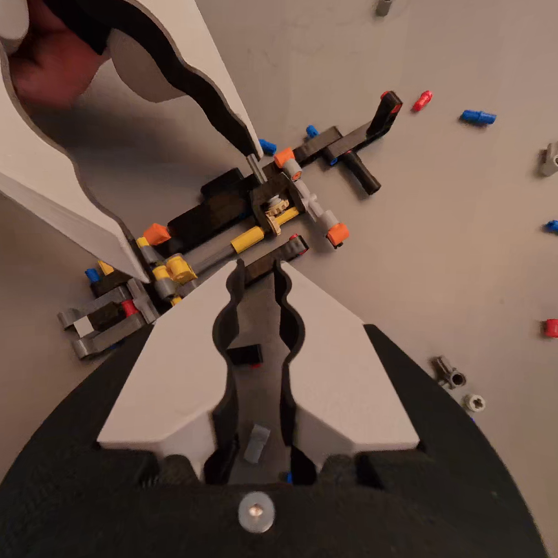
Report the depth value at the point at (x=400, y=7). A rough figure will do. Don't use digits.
twenty centimetres
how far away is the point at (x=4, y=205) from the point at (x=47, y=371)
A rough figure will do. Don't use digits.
nine centimetres
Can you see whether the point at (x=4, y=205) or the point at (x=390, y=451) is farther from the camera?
the point at (x=4, y=205)
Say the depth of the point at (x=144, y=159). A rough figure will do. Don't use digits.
seventeen centimetres
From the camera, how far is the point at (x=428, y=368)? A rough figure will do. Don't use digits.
sixteen centimetres
